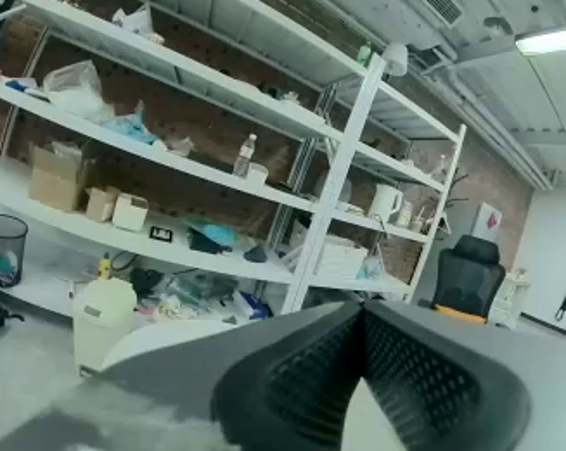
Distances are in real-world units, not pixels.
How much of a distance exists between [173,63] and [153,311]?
1.194 m

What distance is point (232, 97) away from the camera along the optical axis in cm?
139.1

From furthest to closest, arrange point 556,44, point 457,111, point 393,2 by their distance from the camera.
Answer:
point 457,111 → point 393,2 → point 556,44

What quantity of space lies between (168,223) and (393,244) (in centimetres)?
197.2

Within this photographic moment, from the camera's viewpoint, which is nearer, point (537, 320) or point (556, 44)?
point (556, 44)

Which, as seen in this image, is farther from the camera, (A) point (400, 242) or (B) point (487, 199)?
(B) point (487, 199)

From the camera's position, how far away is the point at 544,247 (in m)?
3.216

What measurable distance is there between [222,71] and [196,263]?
1.226 m

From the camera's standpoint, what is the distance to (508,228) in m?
3.335

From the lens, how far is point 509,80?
5.614 feet

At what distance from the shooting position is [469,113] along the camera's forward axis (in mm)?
2081

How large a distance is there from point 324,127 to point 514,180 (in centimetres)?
395.7

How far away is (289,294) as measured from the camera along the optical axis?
148.4 cm

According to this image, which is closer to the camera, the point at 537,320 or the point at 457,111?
the point at 457,111

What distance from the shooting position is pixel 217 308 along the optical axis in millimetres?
1632

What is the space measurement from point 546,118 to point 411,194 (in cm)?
208.8

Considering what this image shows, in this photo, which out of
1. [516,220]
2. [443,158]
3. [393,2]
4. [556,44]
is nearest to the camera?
[556,44]

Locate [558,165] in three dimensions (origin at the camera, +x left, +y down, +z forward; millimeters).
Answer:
(-4548, -798, 2766)

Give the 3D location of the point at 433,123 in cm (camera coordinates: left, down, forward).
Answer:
(-101.8, -68.4, 148.8)

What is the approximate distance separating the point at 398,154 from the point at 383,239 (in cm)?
82.4

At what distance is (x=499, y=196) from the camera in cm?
302.1

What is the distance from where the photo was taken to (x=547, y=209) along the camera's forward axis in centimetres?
323.6

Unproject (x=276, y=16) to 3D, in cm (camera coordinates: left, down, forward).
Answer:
(8.8, -98.8, 102.3)
